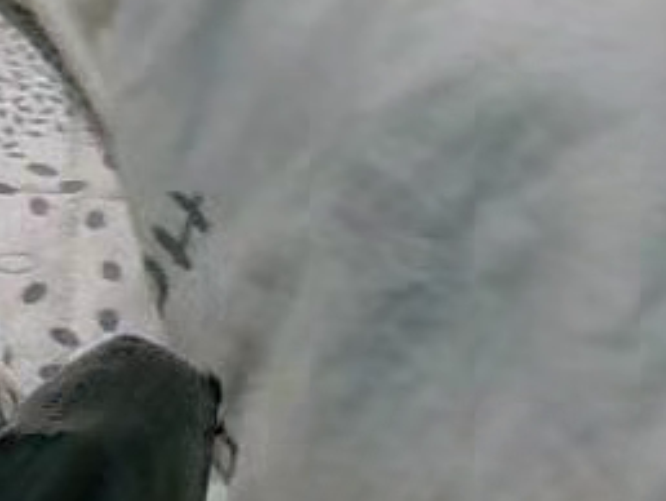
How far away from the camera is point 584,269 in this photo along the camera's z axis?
15.0cm

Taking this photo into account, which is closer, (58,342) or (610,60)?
(610,60)

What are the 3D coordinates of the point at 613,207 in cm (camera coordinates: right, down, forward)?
(4.1, -0.6, 15.0)

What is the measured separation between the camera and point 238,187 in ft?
0.793

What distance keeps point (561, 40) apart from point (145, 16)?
0.150 m

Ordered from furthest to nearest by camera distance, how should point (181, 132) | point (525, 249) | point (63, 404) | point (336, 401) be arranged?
point (181, 132) → point (336, 401) → point (525, 249) → point (63, 404)

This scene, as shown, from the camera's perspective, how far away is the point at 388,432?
176 millimetres

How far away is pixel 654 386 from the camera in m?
0.135

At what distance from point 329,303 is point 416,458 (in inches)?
1.61

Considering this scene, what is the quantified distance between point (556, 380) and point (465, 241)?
0.105 feet

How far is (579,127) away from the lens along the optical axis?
16.0 cm

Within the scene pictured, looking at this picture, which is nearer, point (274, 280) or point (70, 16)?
point (274, 280)

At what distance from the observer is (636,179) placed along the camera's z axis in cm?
15.0

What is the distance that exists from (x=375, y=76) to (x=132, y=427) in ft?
0.416

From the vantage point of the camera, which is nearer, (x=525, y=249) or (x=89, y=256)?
(x=525, y=249)

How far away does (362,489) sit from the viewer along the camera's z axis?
177 mm

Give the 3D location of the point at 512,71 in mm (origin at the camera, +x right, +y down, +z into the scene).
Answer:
(29, -29, 173)

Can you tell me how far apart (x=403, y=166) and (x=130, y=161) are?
0.126 meters

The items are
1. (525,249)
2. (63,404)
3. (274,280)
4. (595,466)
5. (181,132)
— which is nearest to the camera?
(63,404)

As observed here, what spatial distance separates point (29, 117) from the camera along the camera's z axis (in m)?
0.349

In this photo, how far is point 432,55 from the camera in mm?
187

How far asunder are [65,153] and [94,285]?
58 millimetres

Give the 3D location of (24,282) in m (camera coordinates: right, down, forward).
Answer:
(-0.081, 0.009, 0.296)
